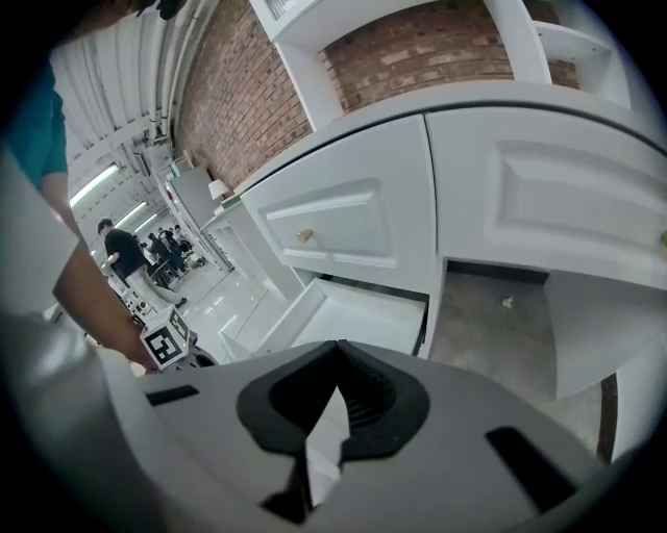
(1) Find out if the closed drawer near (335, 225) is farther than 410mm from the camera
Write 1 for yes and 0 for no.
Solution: 0
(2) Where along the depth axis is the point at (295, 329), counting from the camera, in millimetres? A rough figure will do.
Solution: ~461mm.
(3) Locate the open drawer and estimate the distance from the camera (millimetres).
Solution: (343, 319), 461mm
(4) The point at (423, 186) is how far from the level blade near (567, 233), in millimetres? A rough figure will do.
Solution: The camera can't see the level blade from here.
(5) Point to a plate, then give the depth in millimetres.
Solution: This image doesn't seem to have a plate in it.
